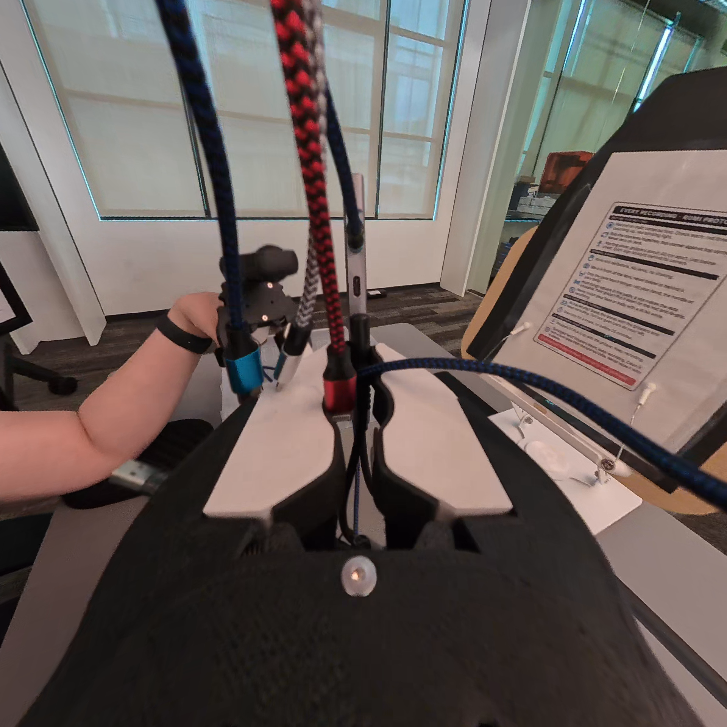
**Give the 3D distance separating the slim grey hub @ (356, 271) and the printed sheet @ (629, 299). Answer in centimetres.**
37 centimetres

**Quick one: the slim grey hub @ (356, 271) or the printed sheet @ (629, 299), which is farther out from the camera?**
the printed sheet

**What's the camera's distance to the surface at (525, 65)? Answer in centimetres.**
270 centimetres

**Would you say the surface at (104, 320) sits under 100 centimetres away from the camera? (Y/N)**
N

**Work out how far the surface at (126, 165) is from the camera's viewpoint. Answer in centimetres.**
214 centimetres

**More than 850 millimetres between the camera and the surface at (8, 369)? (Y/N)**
Y

